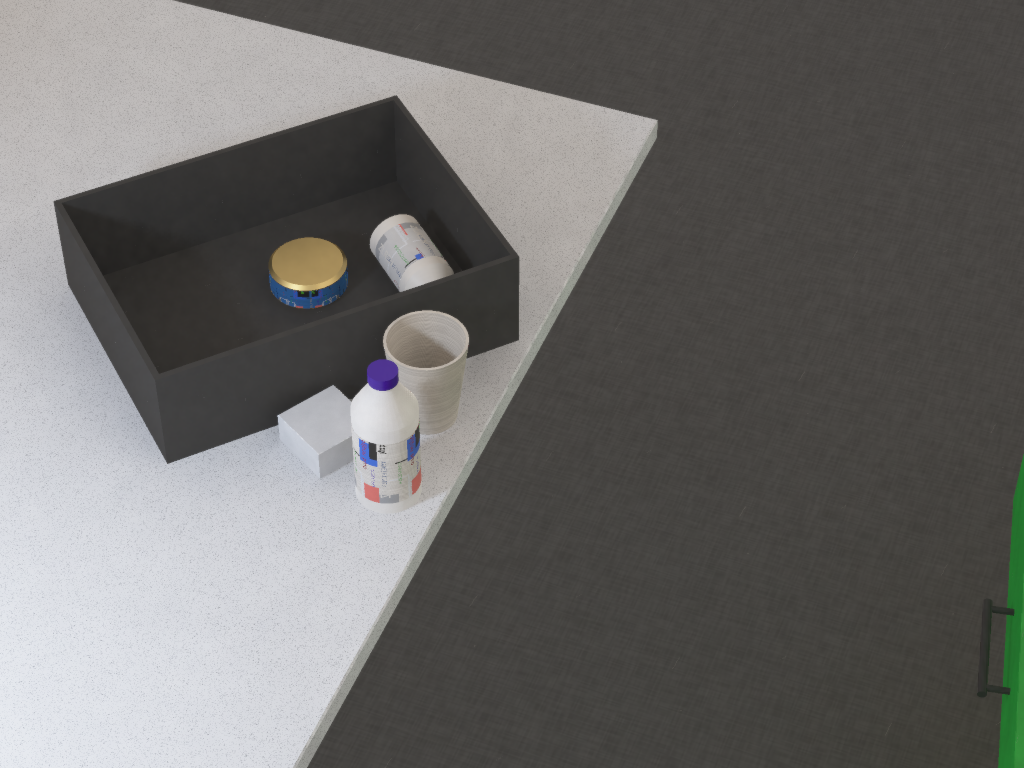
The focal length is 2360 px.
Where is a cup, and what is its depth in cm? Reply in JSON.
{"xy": [430, 364], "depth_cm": 243.9}
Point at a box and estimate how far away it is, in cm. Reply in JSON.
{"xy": [319, 431], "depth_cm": 237.7}
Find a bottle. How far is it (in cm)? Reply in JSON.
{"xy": [407, 253], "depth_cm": 252.9}
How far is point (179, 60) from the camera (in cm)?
286.5
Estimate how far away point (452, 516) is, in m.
3.280
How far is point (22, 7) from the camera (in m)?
2.940
